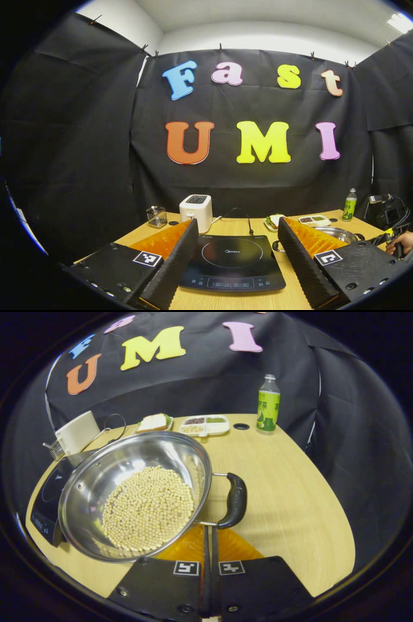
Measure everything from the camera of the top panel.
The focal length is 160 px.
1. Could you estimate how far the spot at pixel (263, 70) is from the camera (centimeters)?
96.8 cm.
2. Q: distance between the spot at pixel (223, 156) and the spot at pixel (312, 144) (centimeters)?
57.0 cm.
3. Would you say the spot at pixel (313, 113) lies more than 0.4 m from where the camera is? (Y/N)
Y.
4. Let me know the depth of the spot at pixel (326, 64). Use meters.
0.835 m.
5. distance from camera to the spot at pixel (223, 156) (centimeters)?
94.1 cm.
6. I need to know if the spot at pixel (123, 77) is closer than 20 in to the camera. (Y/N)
N.
